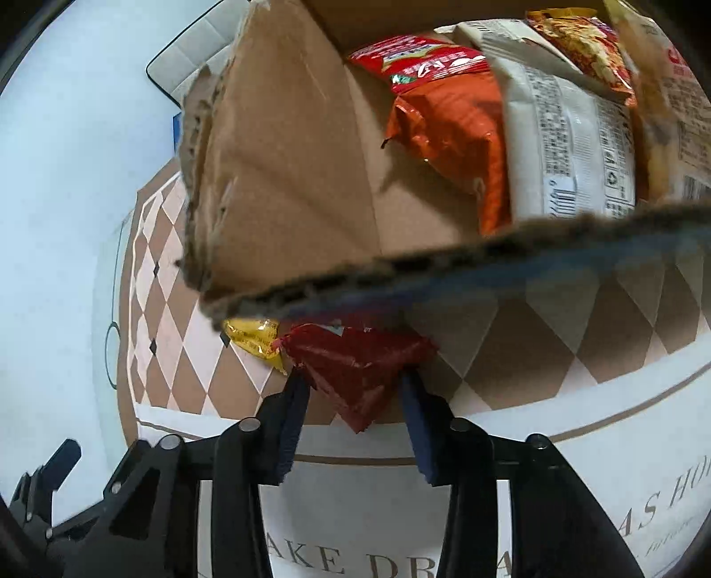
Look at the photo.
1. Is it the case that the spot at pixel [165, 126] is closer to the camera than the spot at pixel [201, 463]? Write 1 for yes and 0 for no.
0
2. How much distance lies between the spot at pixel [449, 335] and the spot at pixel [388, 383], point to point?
3.2 cm.
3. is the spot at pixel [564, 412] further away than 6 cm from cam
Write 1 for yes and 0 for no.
1
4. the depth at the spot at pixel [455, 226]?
11.0 cm.
